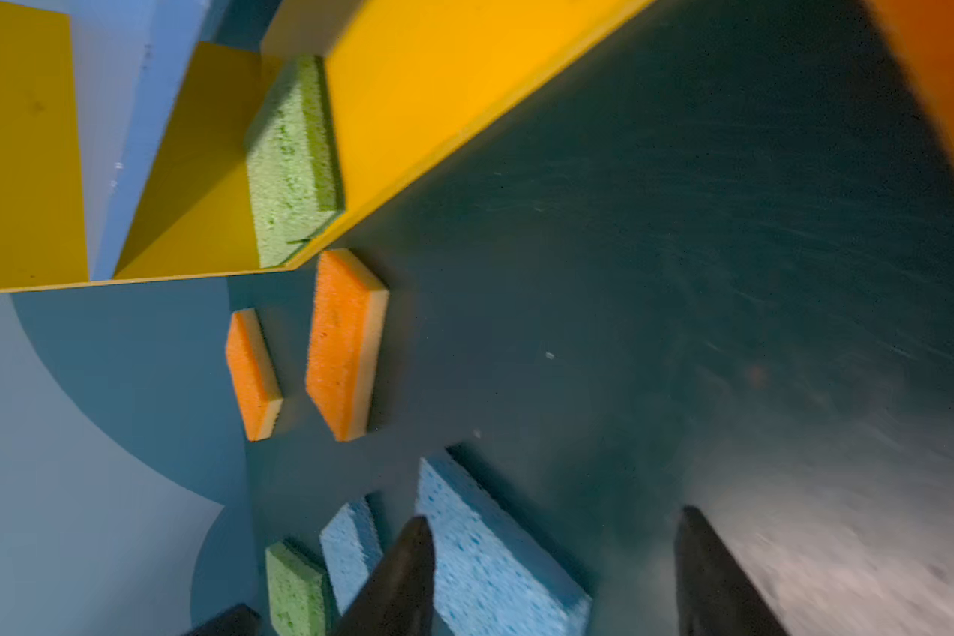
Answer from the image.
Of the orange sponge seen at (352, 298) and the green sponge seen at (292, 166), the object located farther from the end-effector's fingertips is the green sponge.
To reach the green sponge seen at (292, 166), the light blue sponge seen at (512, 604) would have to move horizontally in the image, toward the left.
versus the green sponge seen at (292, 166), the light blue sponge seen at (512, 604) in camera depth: closer
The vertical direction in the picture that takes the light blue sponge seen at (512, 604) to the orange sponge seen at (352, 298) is up.
